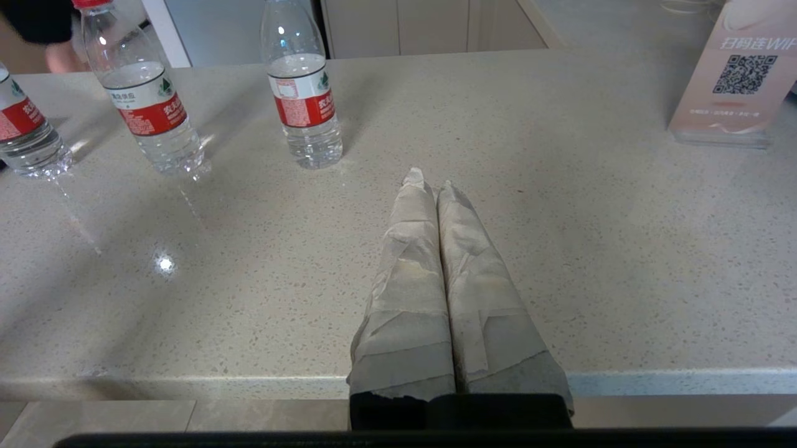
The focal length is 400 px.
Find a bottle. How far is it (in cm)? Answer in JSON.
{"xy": [291, 45], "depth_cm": 39.3}
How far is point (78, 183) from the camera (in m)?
0.489
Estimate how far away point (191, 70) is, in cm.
72.3
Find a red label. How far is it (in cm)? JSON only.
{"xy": [156, 119], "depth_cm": 43.6}
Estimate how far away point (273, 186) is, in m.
0.462
